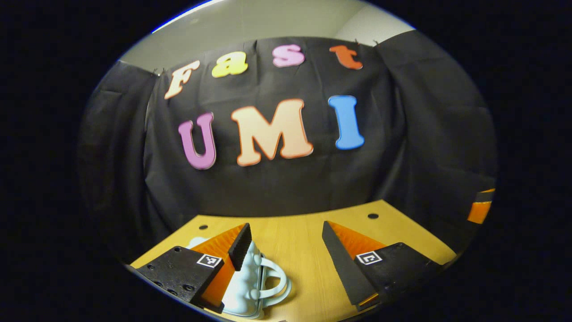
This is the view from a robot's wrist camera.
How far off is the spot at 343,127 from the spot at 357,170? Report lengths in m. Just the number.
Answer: 0.251
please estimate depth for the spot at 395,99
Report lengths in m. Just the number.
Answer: 0.558
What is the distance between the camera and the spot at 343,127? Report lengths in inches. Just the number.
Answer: 24.5
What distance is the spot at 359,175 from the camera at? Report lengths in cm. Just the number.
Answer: 65.9
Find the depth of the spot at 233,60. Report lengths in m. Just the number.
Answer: 0.572
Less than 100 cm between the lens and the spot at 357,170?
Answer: Yes.
